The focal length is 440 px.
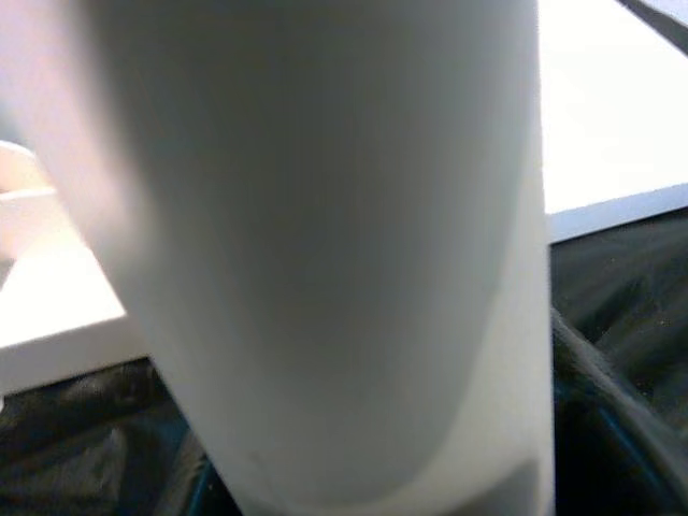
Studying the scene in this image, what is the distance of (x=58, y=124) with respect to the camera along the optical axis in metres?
0.050

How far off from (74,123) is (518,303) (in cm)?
5.8

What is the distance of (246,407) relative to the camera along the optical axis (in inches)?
2.40

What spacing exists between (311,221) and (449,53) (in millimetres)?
23

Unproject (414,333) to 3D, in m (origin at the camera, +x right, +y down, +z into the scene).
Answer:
(0.009, 0.010, 0.054)

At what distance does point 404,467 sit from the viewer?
2.44 inches

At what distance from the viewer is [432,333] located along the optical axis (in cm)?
5.4

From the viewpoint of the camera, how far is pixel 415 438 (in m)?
0.060

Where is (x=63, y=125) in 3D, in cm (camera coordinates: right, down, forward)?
(-3.2, -1.5, 5.0)

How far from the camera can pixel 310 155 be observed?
0.046 metres

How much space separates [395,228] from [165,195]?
0.026 meters

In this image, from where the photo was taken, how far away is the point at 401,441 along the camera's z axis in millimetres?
60

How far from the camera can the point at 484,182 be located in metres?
0.050

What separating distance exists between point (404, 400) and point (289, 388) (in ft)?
0.050

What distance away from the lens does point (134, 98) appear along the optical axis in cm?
4.5

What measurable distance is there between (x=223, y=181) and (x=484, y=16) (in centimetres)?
3.2

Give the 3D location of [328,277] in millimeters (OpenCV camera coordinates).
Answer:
(-2, 3, 50)

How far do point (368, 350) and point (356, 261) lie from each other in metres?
0.012
